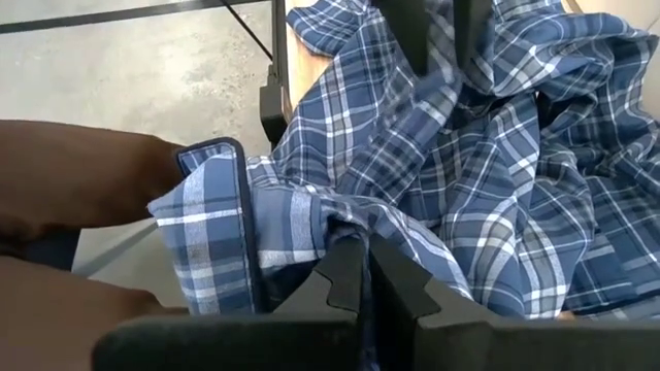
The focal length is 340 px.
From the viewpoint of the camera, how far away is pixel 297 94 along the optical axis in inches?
16.36

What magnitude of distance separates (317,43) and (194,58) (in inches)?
46.36

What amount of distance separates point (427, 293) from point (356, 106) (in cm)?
25.8

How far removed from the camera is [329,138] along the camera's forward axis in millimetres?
295

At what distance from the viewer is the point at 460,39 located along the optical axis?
0.700 ft

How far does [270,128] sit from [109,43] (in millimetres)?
1612

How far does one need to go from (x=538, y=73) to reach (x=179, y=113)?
129.3 cm

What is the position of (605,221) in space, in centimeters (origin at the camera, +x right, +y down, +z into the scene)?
(22.3, 2.7, 26.9)

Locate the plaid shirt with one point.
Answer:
[485,155]

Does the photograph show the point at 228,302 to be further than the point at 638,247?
No

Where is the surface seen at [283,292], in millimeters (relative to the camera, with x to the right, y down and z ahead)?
(-16, 34, 108)

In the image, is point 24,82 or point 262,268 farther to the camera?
point 24,82

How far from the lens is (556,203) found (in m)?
0.25

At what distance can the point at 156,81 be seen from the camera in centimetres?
137.4

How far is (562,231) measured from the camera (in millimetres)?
233

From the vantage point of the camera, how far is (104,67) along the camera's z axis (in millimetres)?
1450

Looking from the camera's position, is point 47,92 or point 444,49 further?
point 47,92

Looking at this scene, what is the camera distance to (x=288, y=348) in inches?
1.39
